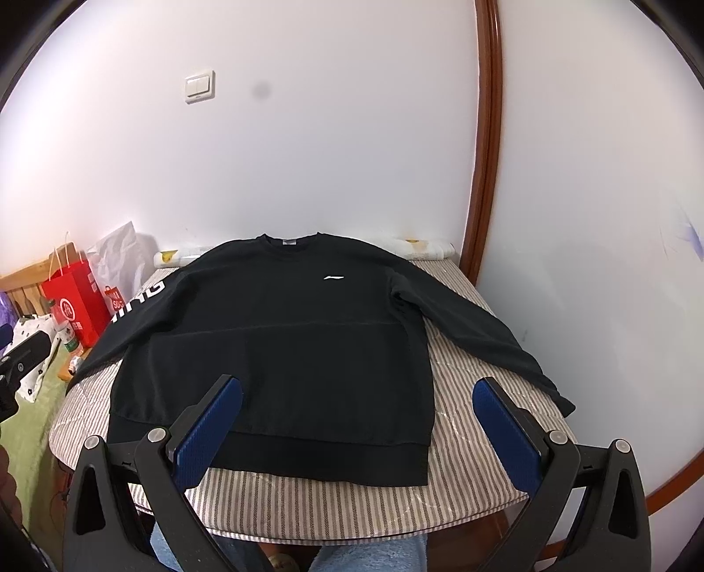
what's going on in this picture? a black long-sleeved sweatshirt is laid out on a striped table against a white wall, with two gripper arms in front and some bags off to the left.
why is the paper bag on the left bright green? it isn't green, the paper bag on the left is red.
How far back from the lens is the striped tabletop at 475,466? 26.5 centimetres.
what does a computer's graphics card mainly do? renders images for the display
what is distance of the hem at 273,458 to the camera 27.1 centimetres.
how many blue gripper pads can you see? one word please two
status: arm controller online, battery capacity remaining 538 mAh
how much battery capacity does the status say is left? the status says 538 mAh is left.
